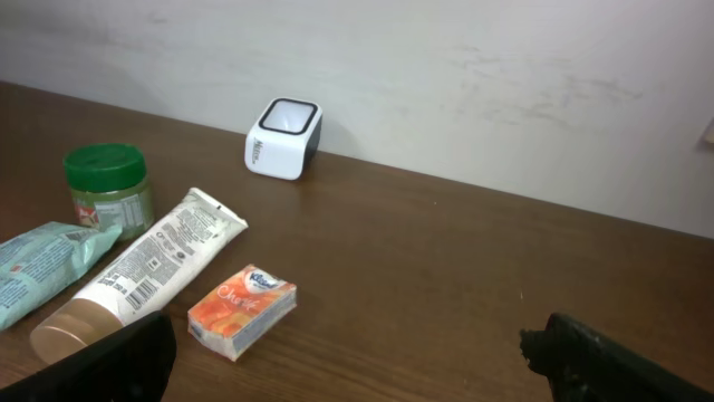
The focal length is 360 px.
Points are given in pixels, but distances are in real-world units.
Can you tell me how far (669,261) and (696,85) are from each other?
0.764ft

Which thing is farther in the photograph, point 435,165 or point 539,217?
point 435,165

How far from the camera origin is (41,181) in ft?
1.491

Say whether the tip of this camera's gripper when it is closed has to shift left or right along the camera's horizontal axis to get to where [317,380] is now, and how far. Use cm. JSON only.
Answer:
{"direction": "left", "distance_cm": 2.7}

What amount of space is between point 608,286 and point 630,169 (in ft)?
0.736

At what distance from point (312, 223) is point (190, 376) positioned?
0.226 meters

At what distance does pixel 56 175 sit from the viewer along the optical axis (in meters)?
0.469

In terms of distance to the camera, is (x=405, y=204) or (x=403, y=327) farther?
(x=405, y=204)

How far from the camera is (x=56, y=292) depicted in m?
0.293

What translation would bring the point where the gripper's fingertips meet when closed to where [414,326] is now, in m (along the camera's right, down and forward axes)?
(0.054, 0.079, 0.229)

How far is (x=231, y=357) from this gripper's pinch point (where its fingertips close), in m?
0.209

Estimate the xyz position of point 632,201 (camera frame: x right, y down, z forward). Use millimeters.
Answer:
(432, 3, 557)

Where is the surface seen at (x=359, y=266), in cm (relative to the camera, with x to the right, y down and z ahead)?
(0.6, 7.1, 38.8)

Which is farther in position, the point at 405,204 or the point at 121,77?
the point at 121,77

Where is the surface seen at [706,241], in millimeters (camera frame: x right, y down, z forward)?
(534, 64, 544)

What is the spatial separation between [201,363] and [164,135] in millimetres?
481

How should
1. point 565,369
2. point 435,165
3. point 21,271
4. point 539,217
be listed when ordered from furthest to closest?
point 435,165 → point 539,217 → point 21,271 → point 565,369

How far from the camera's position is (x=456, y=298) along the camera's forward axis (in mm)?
363

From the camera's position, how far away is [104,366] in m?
0.069

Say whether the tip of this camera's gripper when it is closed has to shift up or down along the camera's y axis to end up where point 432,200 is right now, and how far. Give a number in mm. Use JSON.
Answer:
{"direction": "up", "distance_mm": 34}

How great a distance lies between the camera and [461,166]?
602mm

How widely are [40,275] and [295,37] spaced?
459 mm

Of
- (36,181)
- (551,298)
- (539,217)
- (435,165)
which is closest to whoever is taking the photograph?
(551,298)

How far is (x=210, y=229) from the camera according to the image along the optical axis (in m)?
0.368

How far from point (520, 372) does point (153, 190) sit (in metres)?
0.462

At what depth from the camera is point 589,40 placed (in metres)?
0.475

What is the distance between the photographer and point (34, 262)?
284mm
